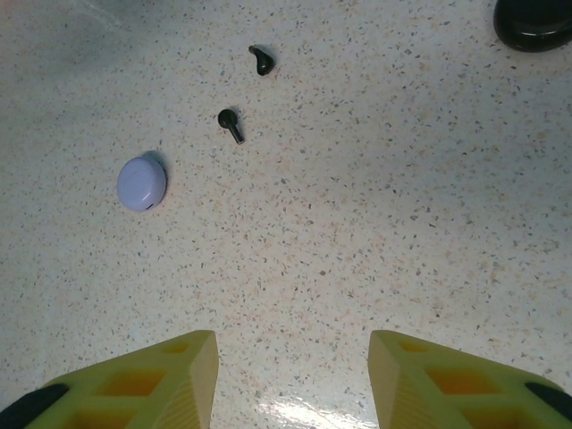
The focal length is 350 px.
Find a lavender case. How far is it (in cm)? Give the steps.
Location: (141, 183)
Edge pixels: (141, 156), (141, 210)
Size in the image = 210 - 156 = 54 px
Physical size ≈ 4.7 cm
Depth = focal length · physical size / size in the image = 350 · 4.7 / 54 = 30.5 cm
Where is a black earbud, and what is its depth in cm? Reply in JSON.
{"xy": [231, 121], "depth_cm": 28.3}
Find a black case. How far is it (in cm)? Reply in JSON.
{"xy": [535, 21], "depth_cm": 19.0}
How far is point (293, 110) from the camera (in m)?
0.268
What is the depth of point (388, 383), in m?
0.077
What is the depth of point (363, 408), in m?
0.221
